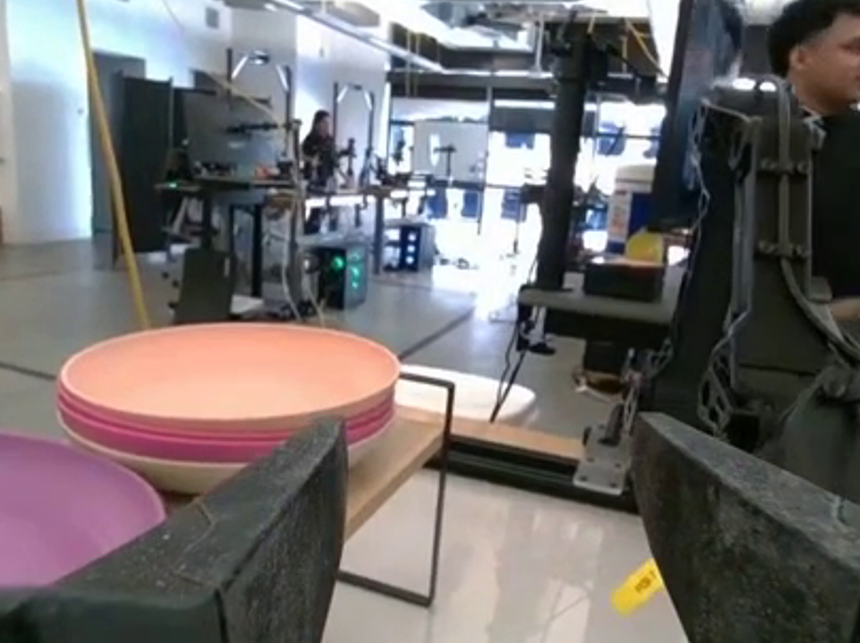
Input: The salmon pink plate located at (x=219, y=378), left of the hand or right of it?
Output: The salmon pink plate located at (x=219, y=378)? left.
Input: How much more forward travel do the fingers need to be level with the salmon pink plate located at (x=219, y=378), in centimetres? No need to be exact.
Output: The salmon pink plate located at (x=219, y=378): 32 cm.
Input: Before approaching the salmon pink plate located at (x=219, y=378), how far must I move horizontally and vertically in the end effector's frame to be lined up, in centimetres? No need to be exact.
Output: Shift 15 cm left and 13 cm down.
